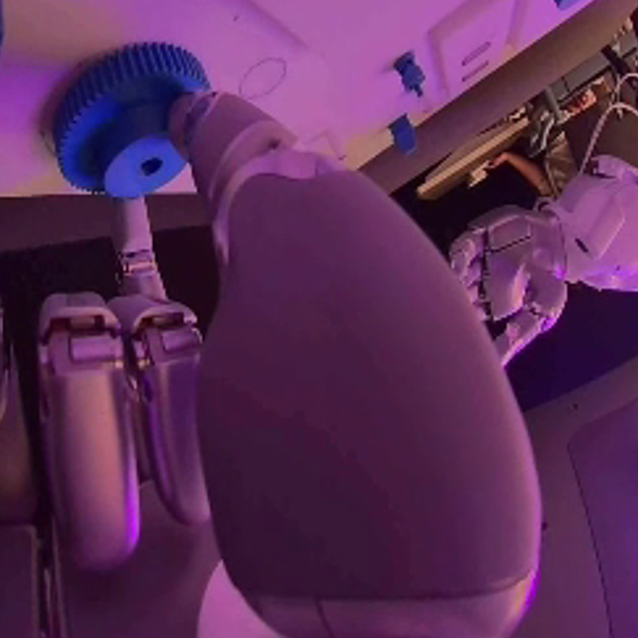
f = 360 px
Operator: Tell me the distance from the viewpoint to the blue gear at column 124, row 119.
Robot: The camera sees the blue gear at column 124, row 119 at a depth of 94 mm.
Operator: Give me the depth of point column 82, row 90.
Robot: Relative to the camera, point column 82, row 90 sits at a depth of 80 mm.
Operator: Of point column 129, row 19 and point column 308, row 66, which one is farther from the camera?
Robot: Given point column 308, row 66 and point column 129, row 19, the farther one from the lens is point column 308, row 66.
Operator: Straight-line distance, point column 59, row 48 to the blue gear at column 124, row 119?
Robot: The Euclidean distance from point column 59, row 48 to the blue gear at column 124, row 119 measures 29 mm.
